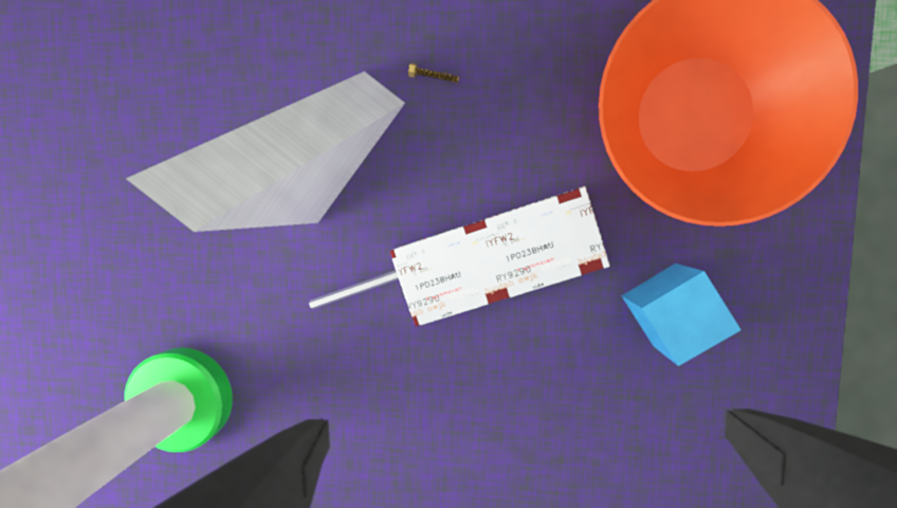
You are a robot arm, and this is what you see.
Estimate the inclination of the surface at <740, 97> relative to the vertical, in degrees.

Roughly 90 degrees.

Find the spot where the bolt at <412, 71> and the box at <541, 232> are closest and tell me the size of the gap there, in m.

Roughly 0.112 metres.

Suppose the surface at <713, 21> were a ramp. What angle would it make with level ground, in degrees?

Roughly 49 degrees.

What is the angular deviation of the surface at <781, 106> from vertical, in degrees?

Roughly 41 degrees.

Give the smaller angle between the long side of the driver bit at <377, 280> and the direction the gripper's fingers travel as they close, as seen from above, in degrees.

Roughly 19 degrees.

